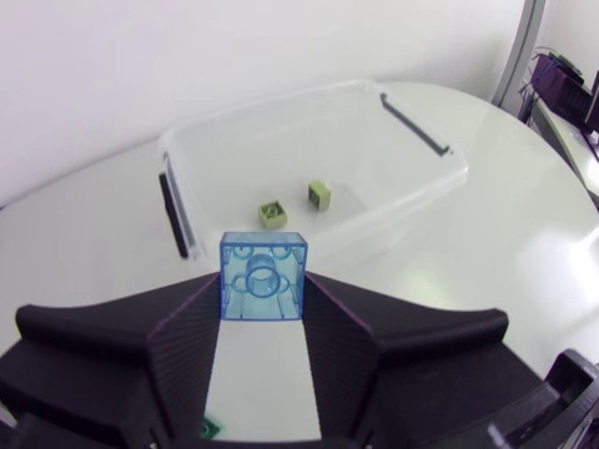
| camera depth of pixel (204,72) (meters) | 0.473 |
| translucent blue duplo brick position in the image | (263,277) |
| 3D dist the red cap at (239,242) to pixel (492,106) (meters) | red cap not visible |
| pixel (473,200) z distance from camera (meters) | 0.477 |
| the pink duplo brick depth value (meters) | no pink duplo brick in view |
